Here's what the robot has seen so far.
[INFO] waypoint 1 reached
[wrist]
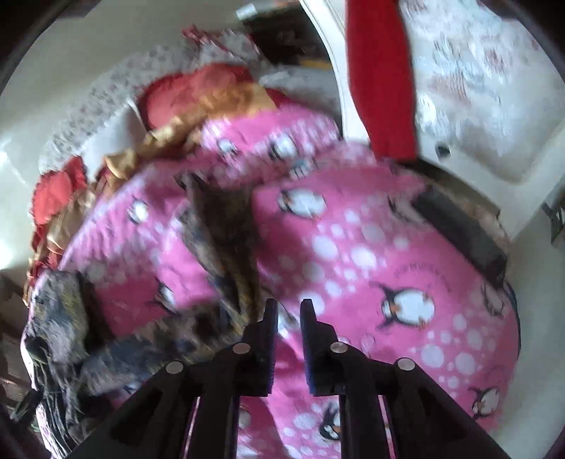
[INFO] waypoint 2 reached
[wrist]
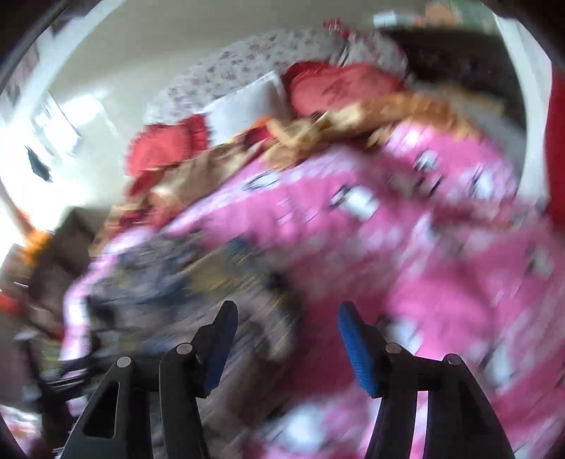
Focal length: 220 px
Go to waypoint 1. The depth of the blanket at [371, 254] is 18.2 centimetres.
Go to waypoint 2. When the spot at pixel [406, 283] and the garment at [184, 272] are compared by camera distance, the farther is the garment at [184, 272].
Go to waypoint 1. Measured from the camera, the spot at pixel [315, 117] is 33.5 centimetres away.
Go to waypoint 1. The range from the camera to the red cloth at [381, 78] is 19.9 centimetres.
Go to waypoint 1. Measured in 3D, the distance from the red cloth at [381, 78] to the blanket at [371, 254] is 23.6 centimetres.
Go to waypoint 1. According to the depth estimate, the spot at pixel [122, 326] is 18.8 centimetres from the camera.
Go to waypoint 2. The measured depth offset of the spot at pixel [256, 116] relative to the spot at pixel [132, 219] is 23.5 centimetres.
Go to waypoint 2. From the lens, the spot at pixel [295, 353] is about 15.2 centimetres away.
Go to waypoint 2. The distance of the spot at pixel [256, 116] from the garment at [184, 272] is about 59.0 centimetres.
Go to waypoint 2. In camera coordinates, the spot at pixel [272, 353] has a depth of 14.0 centimetres.
